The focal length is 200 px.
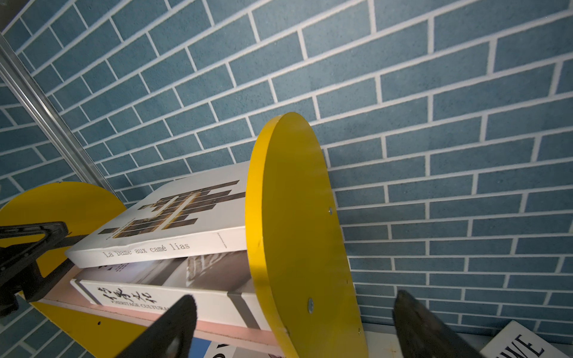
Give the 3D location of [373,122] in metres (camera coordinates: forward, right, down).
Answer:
(0.313, 0.127, -0.095)

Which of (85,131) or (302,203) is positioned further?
(85,131)

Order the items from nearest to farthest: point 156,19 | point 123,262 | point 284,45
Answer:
point 123,262 → point 284,45 → point 156,19

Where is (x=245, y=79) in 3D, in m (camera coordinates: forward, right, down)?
(0.335, -0.077, -0.169)

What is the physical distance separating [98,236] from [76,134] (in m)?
0.444

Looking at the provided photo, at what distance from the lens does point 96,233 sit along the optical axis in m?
0.262

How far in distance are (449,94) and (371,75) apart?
0.106 m

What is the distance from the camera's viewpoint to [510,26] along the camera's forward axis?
0.761 ft

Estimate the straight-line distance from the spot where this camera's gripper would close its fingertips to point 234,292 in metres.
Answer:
0.069

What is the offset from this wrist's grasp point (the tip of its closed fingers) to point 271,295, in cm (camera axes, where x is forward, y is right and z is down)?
(2.6, -1.1, 1.0)

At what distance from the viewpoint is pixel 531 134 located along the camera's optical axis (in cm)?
26.9

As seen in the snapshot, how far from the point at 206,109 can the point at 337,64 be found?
0.811ft

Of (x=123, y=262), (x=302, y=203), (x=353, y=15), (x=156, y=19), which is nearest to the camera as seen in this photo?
(x=302, y=203)

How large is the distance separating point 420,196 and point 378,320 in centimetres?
36.7

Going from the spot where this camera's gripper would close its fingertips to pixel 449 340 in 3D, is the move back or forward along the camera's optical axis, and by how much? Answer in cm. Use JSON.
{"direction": "back", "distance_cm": 3.0}

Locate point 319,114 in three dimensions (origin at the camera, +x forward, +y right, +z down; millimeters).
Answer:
(331, 46, -112)

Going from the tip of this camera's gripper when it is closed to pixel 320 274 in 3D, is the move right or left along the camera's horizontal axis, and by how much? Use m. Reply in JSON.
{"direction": "right", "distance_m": 0.031}

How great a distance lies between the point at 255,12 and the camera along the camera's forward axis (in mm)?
288

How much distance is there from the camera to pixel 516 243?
34.2cm

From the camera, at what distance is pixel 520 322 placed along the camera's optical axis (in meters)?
0.415

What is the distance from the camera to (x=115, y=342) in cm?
44.6

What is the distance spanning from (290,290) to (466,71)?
0.328 m

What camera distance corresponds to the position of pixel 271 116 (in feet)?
1.163

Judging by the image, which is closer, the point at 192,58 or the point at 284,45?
the point at 284,45

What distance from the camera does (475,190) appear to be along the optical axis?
320 millimetres

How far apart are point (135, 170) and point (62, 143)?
18.1 cm

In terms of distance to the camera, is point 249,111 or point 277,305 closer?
point 277,305
